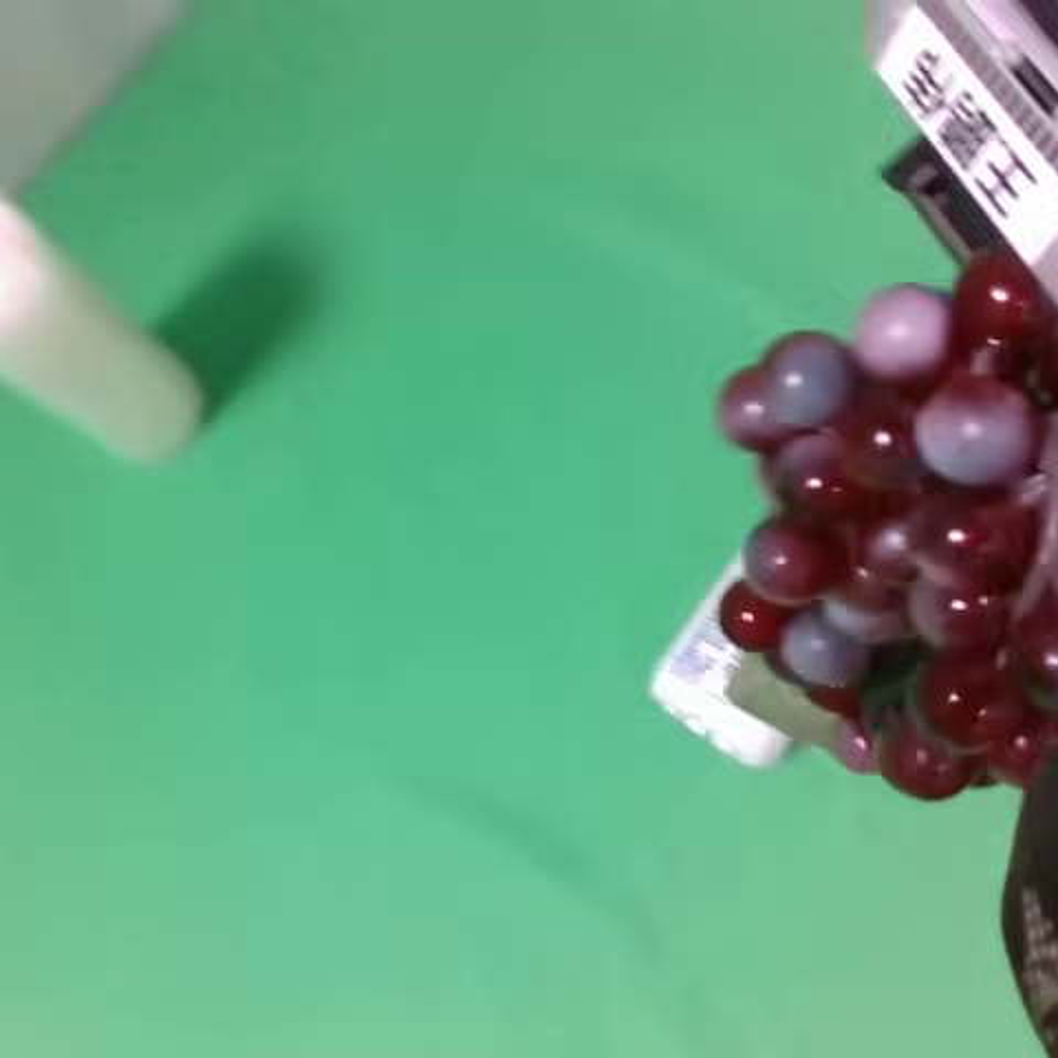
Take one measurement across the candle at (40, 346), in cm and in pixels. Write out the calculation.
Actual size: about 4.5 cm
Edges: (12, 384), (89, 282)
Apparent size = sqrt((89 - 12)^2 + (384 - 282)^2) = 128 px
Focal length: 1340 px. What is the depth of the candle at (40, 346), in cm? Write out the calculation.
Distance = focal length * actual size / apparent size = 1340 * 4.5 / 128 = 47.1 cm
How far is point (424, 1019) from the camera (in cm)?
49.0
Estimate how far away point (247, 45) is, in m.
0.581
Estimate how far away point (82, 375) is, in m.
0.482
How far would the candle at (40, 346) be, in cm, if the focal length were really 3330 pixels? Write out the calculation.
Distance = focal length * actual size / apparent size = 3330 * 4.5 / 128 = 117.1 cm
